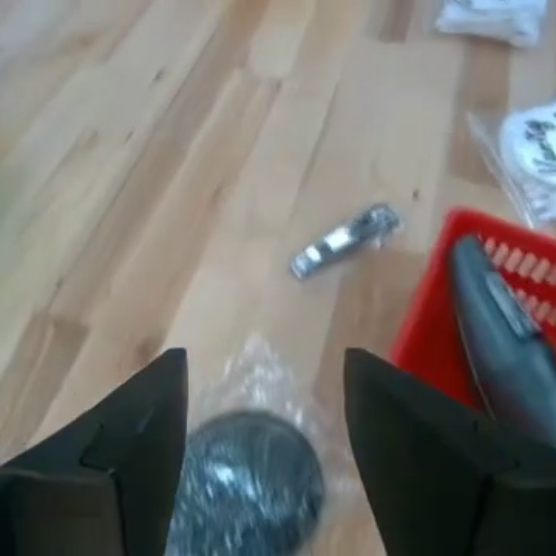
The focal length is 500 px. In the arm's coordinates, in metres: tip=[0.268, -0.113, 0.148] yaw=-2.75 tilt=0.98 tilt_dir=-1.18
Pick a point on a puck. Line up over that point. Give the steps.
Puck: at (247, 479)
Where the gripper would land: (252, 514)
Error right in the image ≈ -0.001 m
Error up in the image ≈ 0.016 m
Image right, in the arm's axes = (cos(yaw), sin(yaw)) = (cos(-2.75), sin(-2.75)) = (-0.924, -0.382)
Image up, in the arm's axes = (-sin(yaw), cos(yaw)) = (0.382, -0.924)
Move = error right * image right + error up * image up = -0.001 * (-0.924, -0.382) + 0.016 * (0.382, -0.924) = (0.007, -0.014) m
Target = tip + move = (0.268, -0.113) + (0.007, -0.014) = (0.275, -0.127) m
Length of the move = sqrt(0.007^2 + (-0.014)^2) = 0.016 m
Lined up before the move (within 0.02 m)? 0.016 < 0.02, so yes
